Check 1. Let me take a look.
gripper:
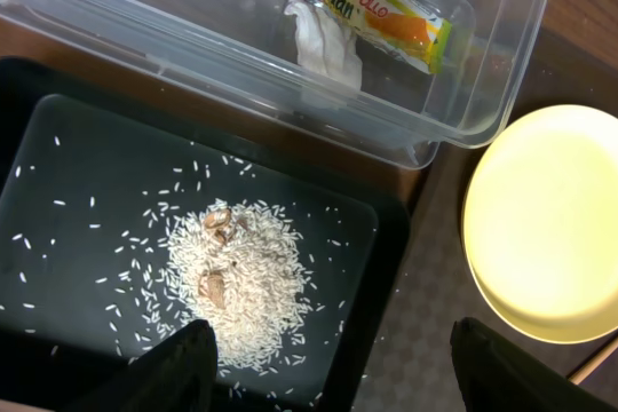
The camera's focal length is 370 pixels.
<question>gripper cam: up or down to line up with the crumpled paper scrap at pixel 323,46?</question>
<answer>up</answer>
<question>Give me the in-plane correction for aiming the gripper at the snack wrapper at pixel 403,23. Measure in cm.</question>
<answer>right: 5, up: 7</answer>
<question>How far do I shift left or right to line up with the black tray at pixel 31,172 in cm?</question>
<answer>left: 20</answer>
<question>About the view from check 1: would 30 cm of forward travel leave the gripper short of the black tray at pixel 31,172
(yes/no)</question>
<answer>No.</answer>
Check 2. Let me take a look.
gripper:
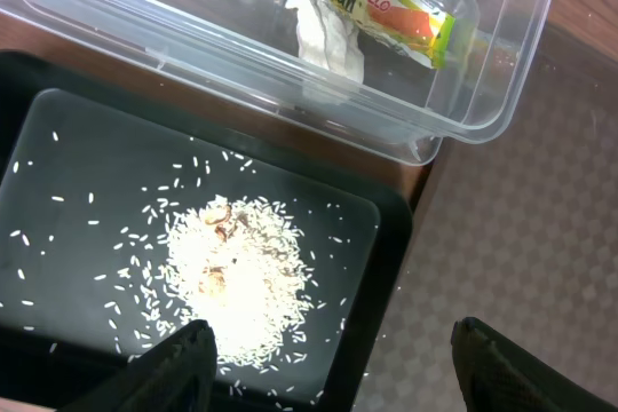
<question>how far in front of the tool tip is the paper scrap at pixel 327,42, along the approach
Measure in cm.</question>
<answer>19</answer>
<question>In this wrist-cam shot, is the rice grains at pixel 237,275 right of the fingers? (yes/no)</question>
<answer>No.</answer>
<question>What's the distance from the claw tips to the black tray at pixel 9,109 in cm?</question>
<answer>26</answer>
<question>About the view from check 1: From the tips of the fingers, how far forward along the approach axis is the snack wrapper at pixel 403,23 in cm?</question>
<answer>22</answer>
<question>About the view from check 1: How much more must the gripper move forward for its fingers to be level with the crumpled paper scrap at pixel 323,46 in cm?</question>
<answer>19</answer>
